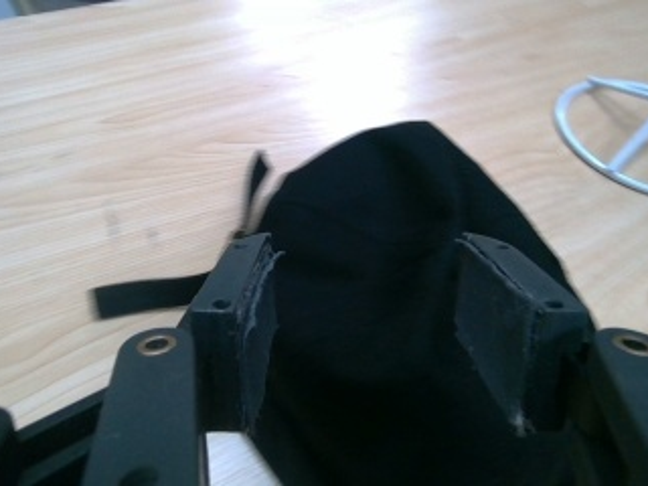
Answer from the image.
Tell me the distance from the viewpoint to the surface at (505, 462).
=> It's 183 millimeters away.
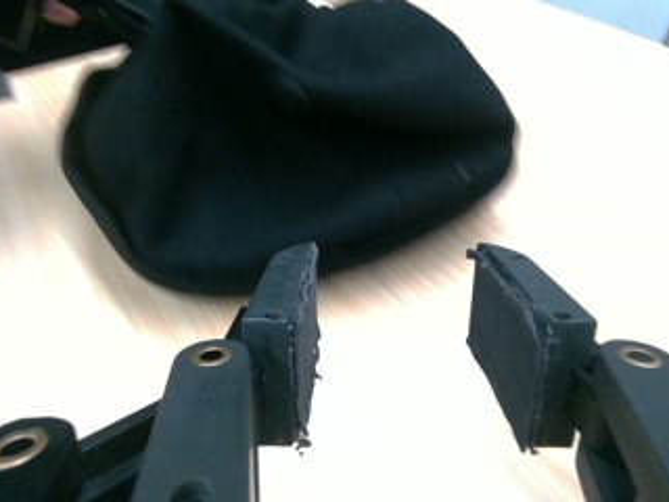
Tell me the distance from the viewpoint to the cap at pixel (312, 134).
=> It's 232 millimeters away.
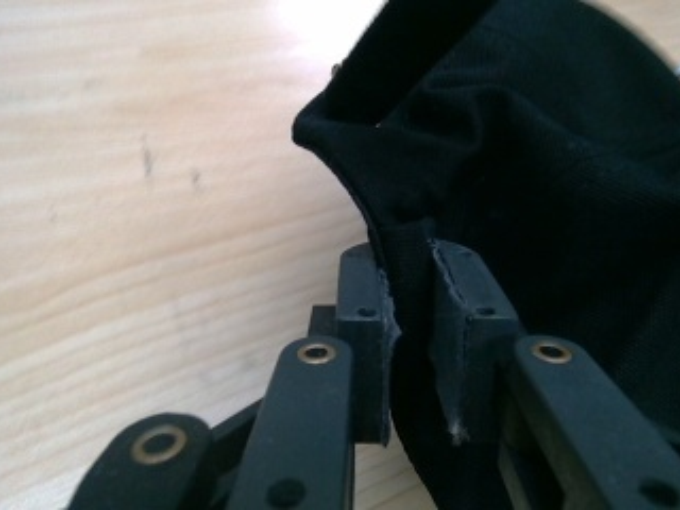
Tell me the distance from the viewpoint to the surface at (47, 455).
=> It's 152 millimeters away.
